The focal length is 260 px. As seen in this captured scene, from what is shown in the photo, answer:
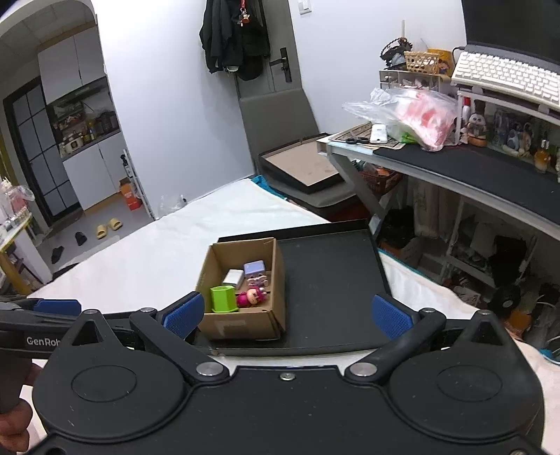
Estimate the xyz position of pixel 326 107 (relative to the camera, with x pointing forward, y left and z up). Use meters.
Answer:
(1.152, -0.183, 0.600)

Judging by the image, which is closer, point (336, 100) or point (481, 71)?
point (481, 71)

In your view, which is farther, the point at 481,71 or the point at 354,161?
the point at 354,161

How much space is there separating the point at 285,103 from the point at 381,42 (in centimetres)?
55.2

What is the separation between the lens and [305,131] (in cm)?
122.3

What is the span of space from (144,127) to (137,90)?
268 mm

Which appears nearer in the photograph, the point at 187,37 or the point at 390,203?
the point at 390,203

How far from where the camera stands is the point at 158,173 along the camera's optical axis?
163.8 centimetres

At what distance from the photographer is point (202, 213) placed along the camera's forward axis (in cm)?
90.3

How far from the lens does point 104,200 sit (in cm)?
237.7

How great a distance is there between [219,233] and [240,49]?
3.763 ft

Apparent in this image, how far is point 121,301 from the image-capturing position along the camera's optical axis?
584mm

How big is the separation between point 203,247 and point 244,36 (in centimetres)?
123.7

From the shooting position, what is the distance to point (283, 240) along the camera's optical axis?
0.685 meters

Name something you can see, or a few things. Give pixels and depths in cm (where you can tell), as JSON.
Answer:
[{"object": "white keyboard", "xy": [503, 78]}, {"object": "cluttered desk", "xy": [465, 168], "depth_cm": 42.8}]

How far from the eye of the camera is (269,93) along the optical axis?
1099 millimetres

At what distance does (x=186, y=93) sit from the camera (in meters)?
1.517

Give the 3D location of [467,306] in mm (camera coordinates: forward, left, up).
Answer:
(410, -353, -147)
